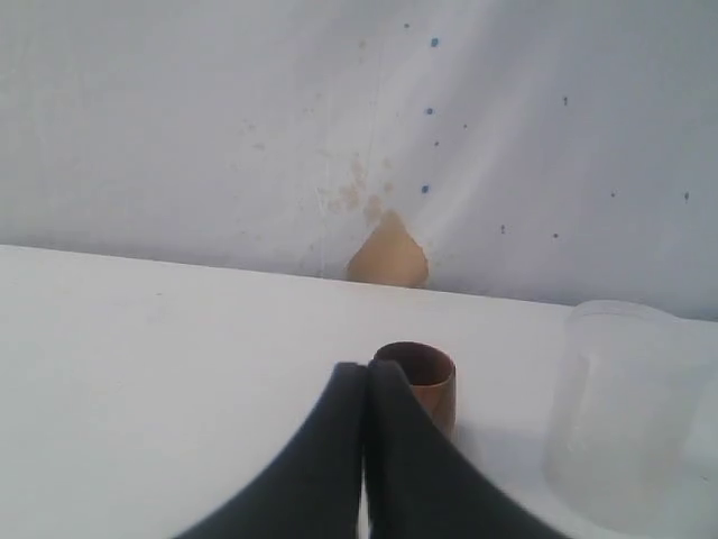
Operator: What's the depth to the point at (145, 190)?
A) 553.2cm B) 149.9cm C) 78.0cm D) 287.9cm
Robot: C) 78.0cm
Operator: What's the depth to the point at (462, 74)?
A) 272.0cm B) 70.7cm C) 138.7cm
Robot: B) 70.7cm
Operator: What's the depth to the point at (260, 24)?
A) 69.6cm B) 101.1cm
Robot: A) 69.6cm
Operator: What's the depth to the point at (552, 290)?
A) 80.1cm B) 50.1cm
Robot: A) 80.1cm
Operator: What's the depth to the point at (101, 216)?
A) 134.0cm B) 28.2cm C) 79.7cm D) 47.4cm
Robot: C) 79.7cm
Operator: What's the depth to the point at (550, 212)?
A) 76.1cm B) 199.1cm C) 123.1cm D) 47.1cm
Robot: A) 76.1cm
